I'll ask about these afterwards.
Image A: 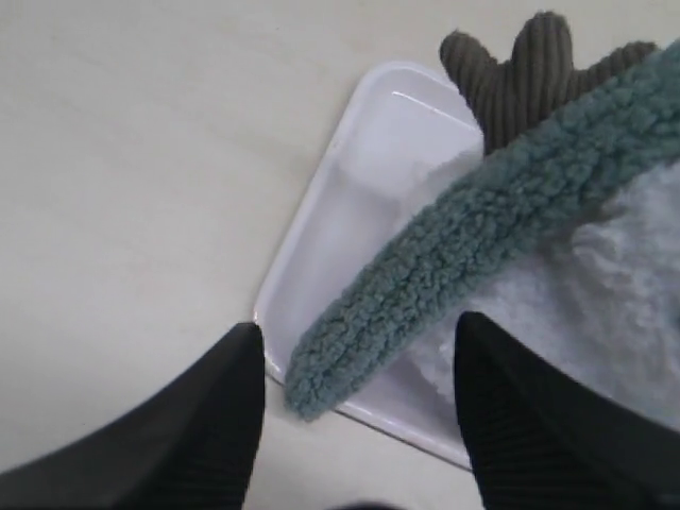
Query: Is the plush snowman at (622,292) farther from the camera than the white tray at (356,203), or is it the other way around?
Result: the white tray
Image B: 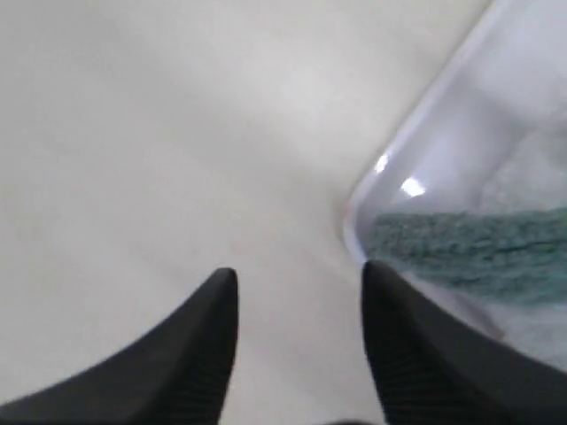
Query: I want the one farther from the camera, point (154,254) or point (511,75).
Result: point (154,254)
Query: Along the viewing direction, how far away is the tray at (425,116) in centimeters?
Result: 23.1 centimetres
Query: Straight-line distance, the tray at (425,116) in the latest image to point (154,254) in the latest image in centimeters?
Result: 17.3 centimetres
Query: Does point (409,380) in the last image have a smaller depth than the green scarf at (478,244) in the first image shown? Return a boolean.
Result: true
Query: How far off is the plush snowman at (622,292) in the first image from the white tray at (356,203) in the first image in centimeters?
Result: 15.9 centimetres
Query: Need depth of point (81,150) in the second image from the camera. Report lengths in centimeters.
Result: 26.7 centimetres
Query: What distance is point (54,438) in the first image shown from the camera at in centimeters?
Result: 22.5 centimetres
